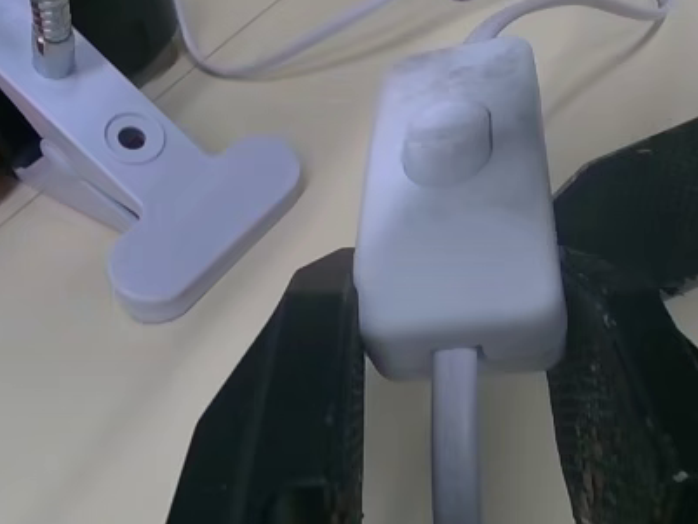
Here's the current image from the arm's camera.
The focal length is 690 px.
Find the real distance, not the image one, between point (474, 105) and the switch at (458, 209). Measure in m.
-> 0.020 m
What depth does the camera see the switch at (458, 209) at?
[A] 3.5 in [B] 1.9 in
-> [A]
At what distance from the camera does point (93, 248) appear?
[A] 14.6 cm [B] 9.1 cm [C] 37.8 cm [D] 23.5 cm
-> [D]
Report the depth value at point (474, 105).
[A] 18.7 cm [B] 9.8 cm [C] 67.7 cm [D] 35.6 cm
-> [B]
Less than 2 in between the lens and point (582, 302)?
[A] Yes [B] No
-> [B]
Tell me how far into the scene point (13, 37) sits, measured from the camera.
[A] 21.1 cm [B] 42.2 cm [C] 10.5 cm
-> [A]
